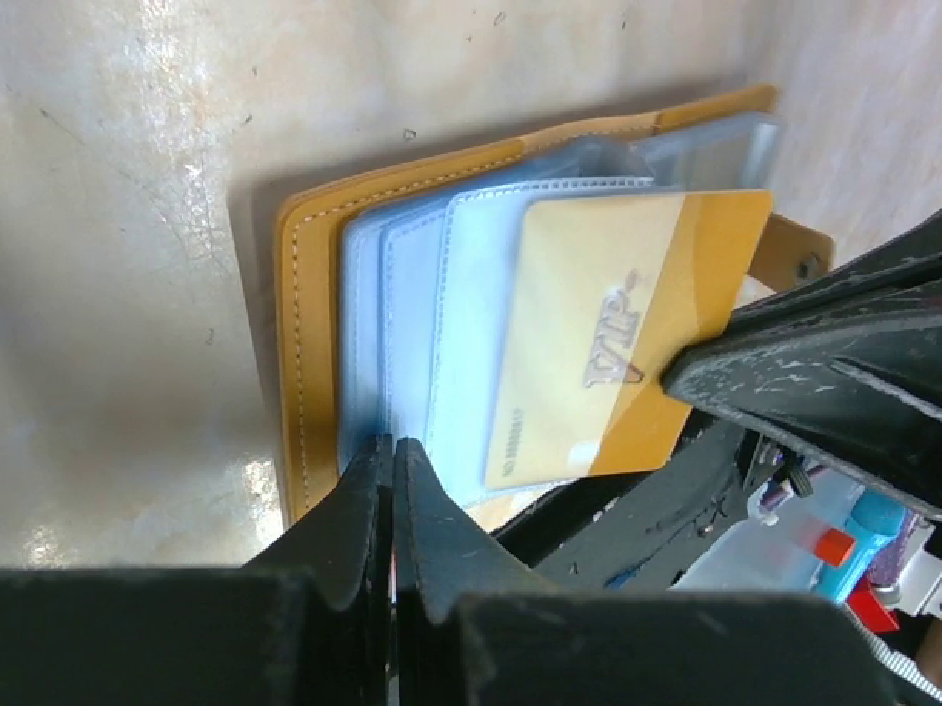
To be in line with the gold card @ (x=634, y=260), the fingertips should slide 5.2 centimetres to the right.
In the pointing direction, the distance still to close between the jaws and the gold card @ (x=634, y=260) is 2.7 centimetres.
